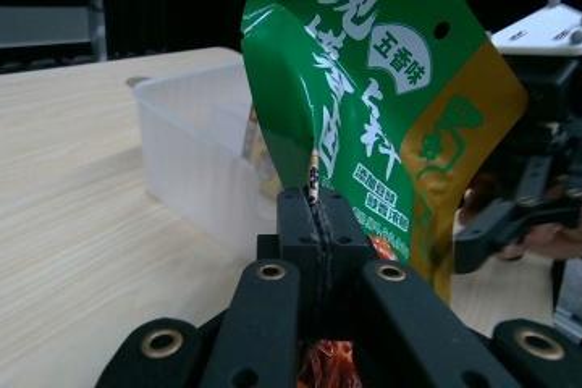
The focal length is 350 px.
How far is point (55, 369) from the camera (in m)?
0.182
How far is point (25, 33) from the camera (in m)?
1.376
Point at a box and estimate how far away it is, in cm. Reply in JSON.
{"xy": [196, 102], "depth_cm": 31.8}
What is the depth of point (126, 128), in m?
0.374
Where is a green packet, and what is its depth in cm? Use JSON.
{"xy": [385, 88], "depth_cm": 15.5}
